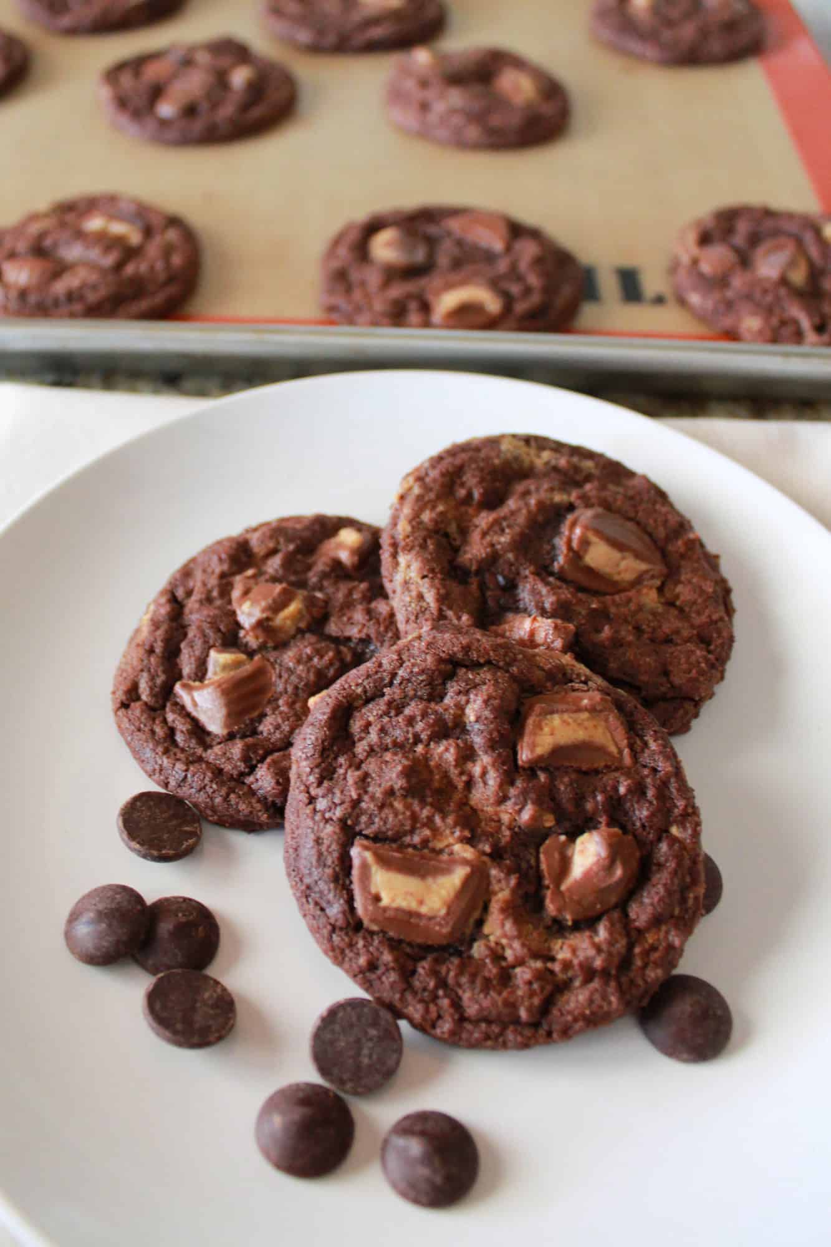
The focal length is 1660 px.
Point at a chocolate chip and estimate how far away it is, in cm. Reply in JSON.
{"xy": [356, 1045], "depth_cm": 27.6}
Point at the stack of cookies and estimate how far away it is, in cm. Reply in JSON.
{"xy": [458, 728], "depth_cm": 29.7}
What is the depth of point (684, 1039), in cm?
28.0
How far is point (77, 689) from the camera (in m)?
0.335
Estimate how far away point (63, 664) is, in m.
0.339
